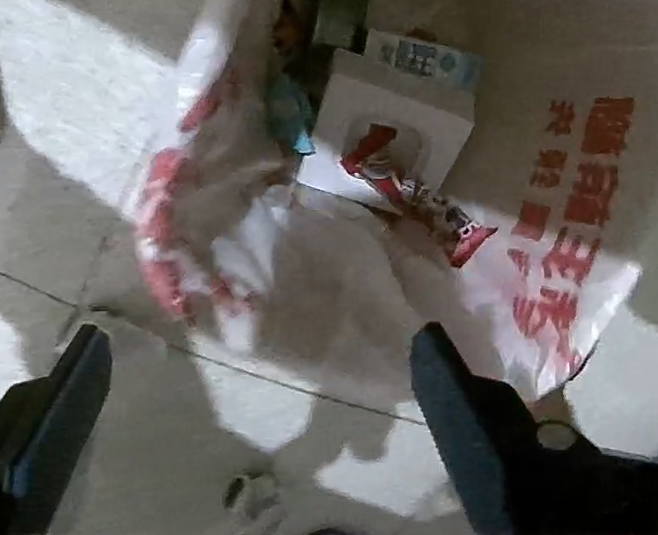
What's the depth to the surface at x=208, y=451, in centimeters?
50.4
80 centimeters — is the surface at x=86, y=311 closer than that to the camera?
yes
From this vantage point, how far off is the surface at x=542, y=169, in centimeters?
28.5
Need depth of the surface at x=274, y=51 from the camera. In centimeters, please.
29.7
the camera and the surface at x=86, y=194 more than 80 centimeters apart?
no
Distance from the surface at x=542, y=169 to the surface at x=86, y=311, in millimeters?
359
